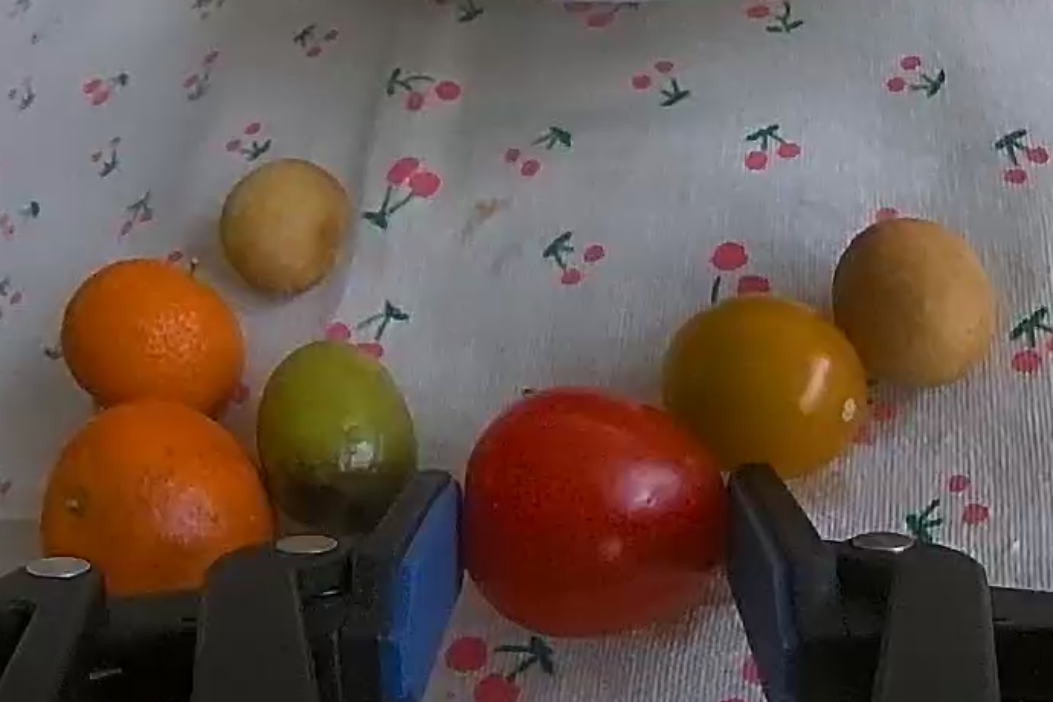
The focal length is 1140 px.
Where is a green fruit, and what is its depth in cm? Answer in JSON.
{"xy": [339, 449], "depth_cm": 18.3}
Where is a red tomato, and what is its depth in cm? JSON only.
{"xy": [594, 512], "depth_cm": 13.2}
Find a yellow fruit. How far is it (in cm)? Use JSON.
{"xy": [916, 305], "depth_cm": 17.0}
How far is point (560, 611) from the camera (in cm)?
13.5
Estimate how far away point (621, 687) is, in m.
0.161
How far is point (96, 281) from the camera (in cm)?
20.4
